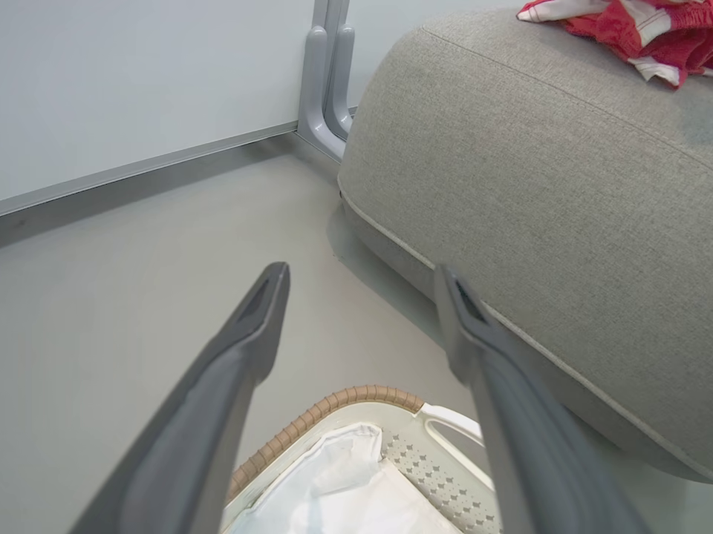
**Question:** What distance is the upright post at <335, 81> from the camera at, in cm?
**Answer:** 63.6 centimeters.

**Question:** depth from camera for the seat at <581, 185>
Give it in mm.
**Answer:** 288 millimeters.

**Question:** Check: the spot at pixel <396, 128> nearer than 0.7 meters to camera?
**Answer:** Yes.

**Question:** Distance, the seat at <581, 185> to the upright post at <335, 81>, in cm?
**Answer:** 49.0 centimeters.

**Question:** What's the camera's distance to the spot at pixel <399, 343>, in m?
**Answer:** 0.472 meters.

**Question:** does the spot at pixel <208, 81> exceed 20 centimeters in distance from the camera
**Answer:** Yes.

